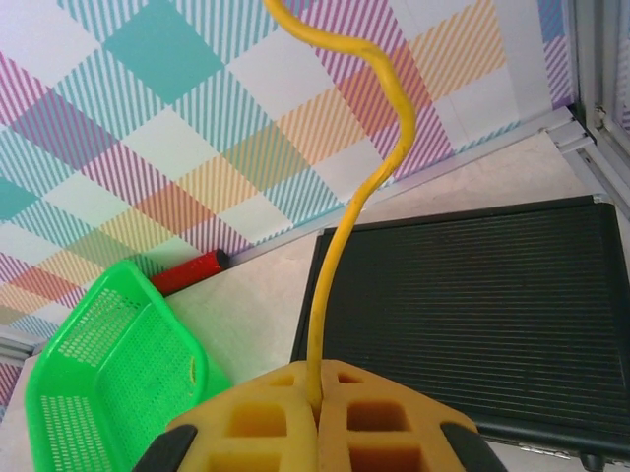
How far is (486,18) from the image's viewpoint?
0.396 meters

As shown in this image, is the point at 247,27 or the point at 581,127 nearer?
the point at 247,27

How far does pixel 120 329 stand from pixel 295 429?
28.99 inches

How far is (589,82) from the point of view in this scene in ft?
1.415

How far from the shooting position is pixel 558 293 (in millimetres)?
306

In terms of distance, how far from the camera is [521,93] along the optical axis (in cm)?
46.9

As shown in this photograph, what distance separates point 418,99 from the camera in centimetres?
46.6

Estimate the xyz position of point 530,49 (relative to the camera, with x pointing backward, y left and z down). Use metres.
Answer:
(-0.426, -0.244, -0.209)

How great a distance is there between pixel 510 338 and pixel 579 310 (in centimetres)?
5.4

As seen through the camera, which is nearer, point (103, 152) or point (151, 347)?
point (103, 152)

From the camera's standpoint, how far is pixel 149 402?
58.5 cm

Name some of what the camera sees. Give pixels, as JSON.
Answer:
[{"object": "yellow cable", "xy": [323, 285]}]

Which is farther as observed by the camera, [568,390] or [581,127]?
[581,127]

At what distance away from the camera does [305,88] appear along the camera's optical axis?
44.4 centimetres

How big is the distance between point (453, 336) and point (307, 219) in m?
0.338

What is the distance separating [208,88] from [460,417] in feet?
1.459

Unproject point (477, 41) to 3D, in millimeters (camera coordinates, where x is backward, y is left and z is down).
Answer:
(-415, -181, -212)

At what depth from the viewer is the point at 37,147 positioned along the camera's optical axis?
0.483m
